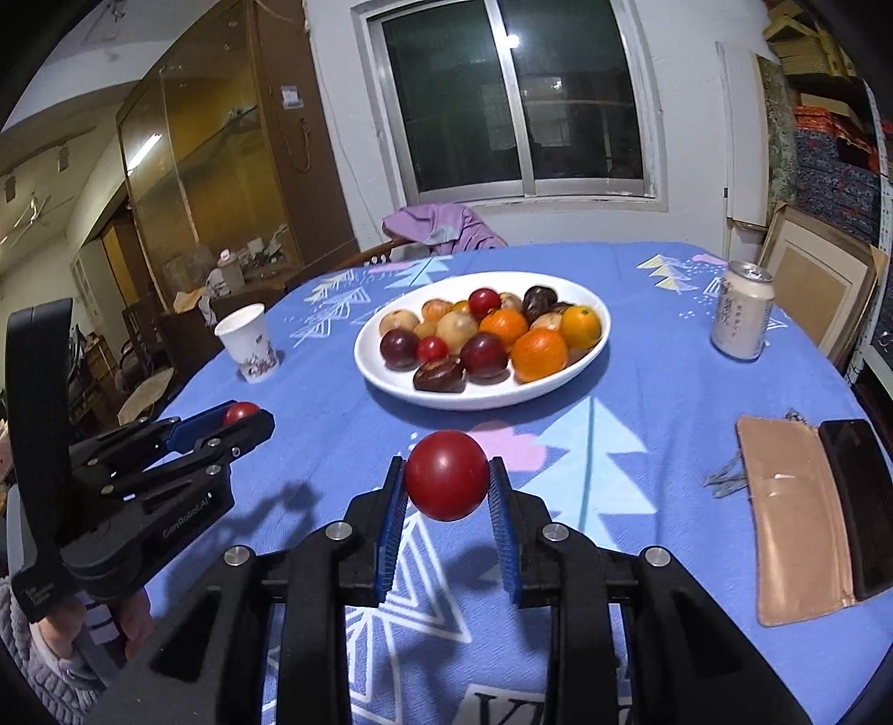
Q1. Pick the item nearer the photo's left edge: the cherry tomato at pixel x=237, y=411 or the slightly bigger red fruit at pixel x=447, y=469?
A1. the cherry tomato

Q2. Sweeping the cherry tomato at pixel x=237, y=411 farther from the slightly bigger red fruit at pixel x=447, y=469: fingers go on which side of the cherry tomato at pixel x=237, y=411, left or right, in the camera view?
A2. right

